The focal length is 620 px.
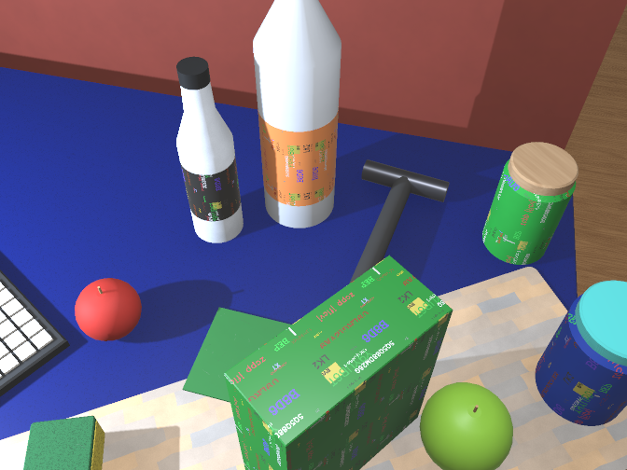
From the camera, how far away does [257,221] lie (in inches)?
30.48

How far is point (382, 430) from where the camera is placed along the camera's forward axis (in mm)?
541

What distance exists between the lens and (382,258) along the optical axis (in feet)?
2.34

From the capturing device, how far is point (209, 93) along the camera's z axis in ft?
2.00

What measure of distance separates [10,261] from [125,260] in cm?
13.2

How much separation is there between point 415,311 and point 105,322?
329 millimetres

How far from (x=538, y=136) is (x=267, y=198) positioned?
1.493 ft

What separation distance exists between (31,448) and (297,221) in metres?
0.37

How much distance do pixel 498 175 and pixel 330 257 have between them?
269 mm

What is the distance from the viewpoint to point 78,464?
539mm

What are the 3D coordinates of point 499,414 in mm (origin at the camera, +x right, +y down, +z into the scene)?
(162, 156, 536)

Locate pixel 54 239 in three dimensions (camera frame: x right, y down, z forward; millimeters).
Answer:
(-311, 5, 754)

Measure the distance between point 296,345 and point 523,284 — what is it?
37.5cm

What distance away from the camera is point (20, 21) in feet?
3.34

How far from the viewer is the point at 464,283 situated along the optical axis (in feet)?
2.35

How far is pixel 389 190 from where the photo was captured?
81.0 cm

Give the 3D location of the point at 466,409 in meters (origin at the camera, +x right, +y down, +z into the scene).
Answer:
(0.132, 0.151, 0.534)

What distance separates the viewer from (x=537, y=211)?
65.4 cm
